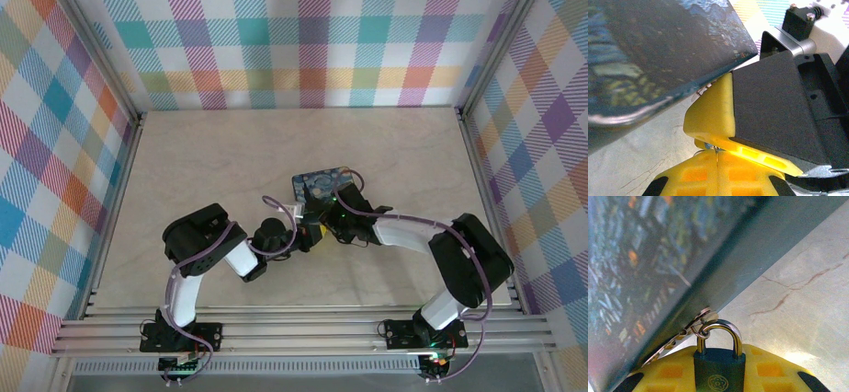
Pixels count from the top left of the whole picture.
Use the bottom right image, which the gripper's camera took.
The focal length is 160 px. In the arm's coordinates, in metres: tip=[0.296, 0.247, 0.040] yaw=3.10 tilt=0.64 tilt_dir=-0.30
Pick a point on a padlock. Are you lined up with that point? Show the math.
Padlock: at (719, 375)
Where the gripper would land if lowered vertically: (742, 333)
Gap right in the picture ~ 0.012 m (measured in the arm's xy plane; from this camera angle, the point appears left of the landing spot)
Gap up in the picture ~ 0.004 m
Picture right, in the arm's axes = (cos(yaw), sin(yaw)) = (cos(3.10), sin(3.10)) = (-0.999, 0.042)
Picture up, in the arm's axes = (-sin(yaw), cos(yaw)) = (-0.042, -0.999)
Move = gap right * picture right + gap up * picture up = 0.012 * (-0.999, 0.042) + 0.004 * (-0.042, -0.999) = (-0.012, -0.003) m
Goal = tip + move = (0.296, 0.247) + (-0.012, -0.003) = (0.284, 0.244) m
Length of the move = sqrt((-0.012)**2 + (-0.003)**2) = 0.012 m
Lined up (within 0.02 m)? 0.012 < 0.02, so yes
